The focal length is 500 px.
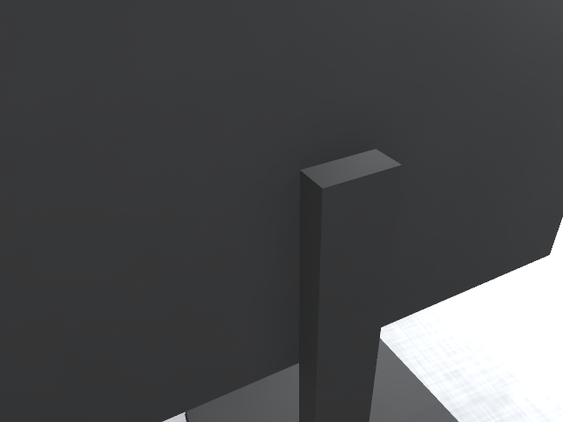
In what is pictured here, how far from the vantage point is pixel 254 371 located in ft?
1.22

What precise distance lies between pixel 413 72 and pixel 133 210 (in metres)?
0.18

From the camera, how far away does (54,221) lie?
0.24 meters

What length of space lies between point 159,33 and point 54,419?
237 mm

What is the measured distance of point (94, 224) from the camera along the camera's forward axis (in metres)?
0.25

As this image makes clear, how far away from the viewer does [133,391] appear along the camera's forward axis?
12.67 inches

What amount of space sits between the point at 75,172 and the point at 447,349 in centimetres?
44.5

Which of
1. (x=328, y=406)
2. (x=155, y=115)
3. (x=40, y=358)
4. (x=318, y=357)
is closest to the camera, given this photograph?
(x=155, y=115)

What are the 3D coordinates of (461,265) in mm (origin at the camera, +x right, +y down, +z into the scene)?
(153, 47, 436)

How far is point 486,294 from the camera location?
615mm

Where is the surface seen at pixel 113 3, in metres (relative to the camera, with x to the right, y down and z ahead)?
(-0.071, -0.087, 0.208)

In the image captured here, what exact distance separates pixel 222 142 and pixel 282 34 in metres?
0.06

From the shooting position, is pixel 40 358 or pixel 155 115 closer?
pixel 155 115

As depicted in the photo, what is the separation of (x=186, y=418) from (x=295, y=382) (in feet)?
0.36

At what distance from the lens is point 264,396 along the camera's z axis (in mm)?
482

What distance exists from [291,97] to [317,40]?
0.105 ft

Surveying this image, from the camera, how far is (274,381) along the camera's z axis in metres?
0.50

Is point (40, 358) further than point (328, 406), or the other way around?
point (328, 406)

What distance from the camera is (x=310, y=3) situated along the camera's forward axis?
25.2 cm

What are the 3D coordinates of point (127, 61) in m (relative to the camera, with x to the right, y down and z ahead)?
(-0.069, -0.067, 0.222)

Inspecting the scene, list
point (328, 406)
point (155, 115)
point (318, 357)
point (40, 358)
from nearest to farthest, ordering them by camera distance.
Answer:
1. point (155, 115)
2. point (40, 358)
3. point (318, 357)
4. point (328, 406)

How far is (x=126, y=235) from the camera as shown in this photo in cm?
26.4
